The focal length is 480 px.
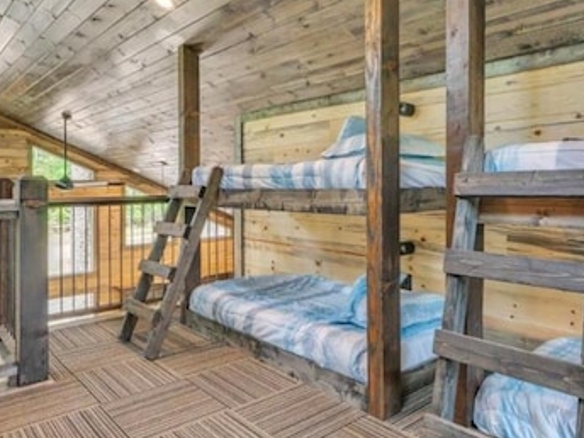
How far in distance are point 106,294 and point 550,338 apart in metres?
6.23

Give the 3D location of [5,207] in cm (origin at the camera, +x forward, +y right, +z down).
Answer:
(222, -135, -5)

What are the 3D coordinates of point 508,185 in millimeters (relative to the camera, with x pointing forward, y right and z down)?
(1419, 639, -99)

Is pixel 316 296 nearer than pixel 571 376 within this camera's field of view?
No

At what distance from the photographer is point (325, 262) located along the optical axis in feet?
12.6

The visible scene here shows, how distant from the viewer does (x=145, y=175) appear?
24.0 ft

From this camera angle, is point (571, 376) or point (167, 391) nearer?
point (571, 376)

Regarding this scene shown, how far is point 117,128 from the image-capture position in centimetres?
555

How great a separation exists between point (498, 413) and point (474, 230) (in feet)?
2.05

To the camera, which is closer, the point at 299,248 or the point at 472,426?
the point at 472,426

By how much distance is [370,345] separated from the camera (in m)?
2.03

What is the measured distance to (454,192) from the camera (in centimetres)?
160

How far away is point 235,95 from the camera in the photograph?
13.4ft

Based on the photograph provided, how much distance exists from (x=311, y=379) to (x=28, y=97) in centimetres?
501

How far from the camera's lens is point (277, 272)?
168 inches

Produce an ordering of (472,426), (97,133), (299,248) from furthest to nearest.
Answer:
(97,133), (299,248), (472,426)

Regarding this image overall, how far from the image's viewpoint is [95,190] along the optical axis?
25.2 ft

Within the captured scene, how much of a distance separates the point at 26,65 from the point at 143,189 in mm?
3339

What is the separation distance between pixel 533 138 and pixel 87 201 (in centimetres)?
260

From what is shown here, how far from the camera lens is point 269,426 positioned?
6.33 feet

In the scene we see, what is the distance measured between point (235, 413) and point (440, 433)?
932 mm

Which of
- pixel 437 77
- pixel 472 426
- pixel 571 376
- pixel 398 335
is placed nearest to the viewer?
pixel 571 376

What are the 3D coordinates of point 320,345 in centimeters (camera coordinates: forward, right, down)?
(229, 13, 60)
